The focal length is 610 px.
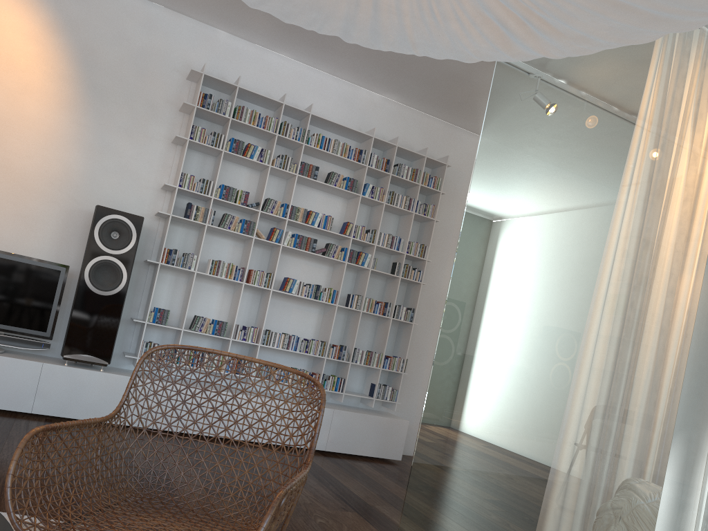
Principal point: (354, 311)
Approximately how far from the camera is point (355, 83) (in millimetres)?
4728

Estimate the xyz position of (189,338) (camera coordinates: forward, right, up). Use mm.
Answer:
(4329, -1168, -191)

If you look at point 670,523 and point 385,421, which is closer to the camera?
point 670,523

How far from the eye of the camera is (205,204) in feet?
14.2

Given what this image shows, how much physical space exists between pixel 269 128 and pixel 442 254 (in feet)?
5.88

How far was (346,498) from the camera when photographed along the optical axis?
333 cm

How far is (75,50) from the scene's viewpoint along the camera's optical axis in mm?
3949

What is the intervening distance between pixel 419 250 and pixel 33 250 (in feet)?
8.93

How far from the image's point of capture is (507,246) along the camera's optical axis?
229 cm

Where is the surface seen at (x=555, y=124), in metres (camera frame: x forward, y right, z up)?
(2.19, 0.72, 0.67)

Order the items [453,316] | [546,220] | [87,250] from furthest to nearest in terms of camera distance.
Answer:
[87,250] > [453,316] > [546,220]

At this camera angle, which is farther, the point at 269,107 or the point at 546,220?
the point at 269,107

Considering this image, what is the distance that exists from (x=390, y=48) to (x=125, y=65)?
335 centimetres

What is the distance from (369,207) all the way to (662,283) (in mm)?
3374

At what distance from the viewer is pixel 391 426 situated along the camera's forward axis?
4.63 metres

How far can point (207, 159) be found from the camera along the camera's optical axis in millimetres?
4323

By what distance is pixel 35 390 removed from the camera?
363cm

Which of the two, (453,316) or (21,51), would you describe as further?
(21,51)

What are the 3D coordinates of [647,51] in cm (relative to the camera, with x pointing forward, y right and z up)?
(187, 90, 80)

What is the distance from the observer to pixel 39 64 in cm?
387

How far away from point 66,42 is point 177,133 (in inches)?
33.6

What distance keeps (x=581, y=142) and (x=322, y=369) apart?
284 centimetres

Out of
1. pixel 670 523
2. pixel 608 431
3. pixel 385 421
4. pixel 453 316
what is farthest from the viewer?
pixel 385 421
